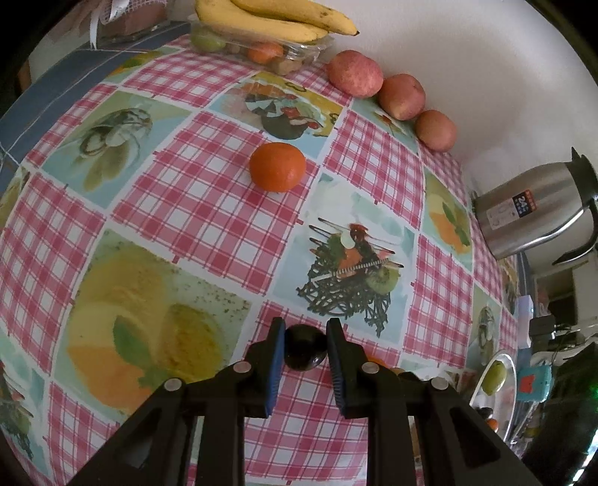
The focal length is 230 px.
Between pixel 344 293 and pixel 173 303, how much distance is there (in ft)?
0.370

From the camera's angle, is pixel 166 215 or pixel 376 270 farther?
pixel 376 270

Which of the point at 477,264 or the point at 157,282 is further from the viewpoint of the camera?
the point at 477,264

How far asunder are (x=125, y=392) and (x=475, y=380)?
357 mm

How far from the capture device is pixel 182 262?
12.4 centimetres

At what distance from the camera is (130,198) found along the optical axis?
0.117 meters

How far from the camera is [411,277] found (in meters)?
0.191

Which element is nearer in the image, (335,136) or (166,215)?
(166,215)

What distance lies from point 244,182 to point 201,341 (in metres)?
0.111

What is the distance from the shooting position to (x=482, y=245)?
0.278 meters

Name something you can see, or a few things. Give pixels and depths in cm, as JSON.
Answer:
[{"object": "checked cloth", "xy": [224, 209], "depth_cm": 14.3}]

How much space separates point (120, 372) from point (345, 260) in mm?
172

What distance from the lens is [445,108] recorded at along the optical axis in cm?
26.2

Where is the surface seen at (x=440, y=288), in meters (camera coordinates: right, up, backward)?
(0.141, -0.026, -0.206)

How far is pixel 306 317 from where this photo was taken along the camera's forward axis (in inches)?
5.75

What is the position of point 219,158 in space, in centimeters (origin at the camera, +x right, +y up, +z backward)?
(-6.2, 7.8, -15.0)

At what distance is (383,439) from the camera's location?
0.045 m

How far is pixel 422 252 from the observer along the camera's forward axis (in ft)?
0.678
